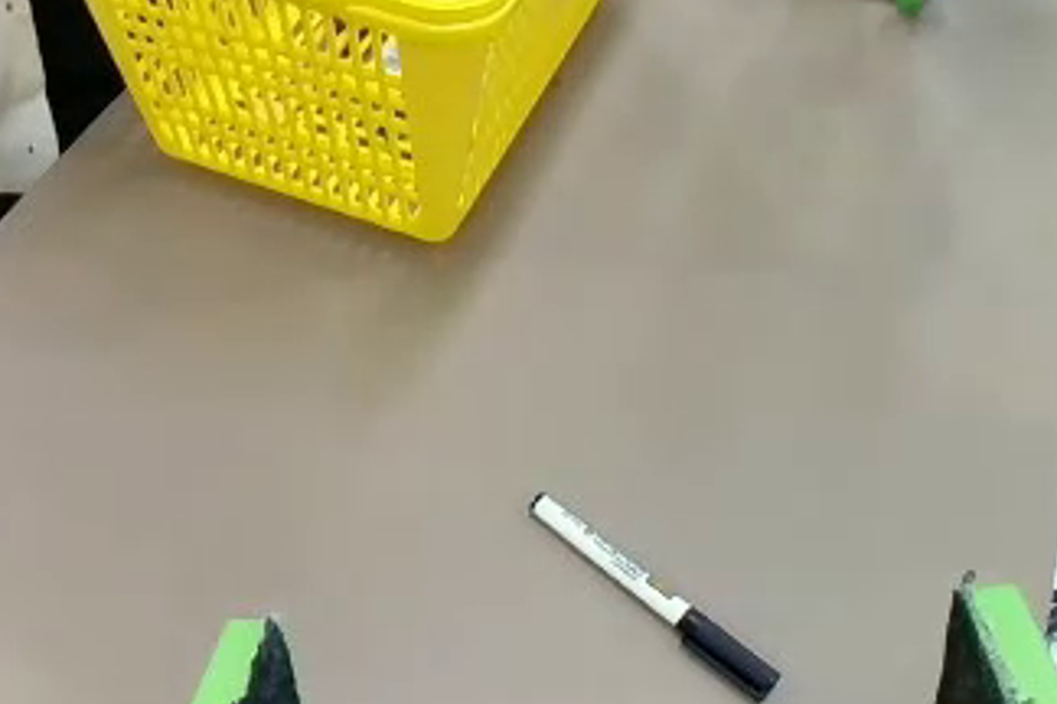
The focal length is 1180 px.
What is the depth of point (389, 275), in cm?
62.2
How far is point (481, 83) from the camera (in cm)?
53.2
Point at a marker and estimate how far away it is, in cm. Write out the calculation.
Pixel: (703, 633)
Opposite edges: (534, 504), (770, 689)
Span in the image = √((770 - 534)² + (689 - 504)²) = 300 px
Actual span ≈ 13.6 cm
Distance = focal length × actual span / span in the image = 1180 × 13.6 / 300 = 53.5 cm
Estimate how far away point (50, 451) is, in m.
0.53
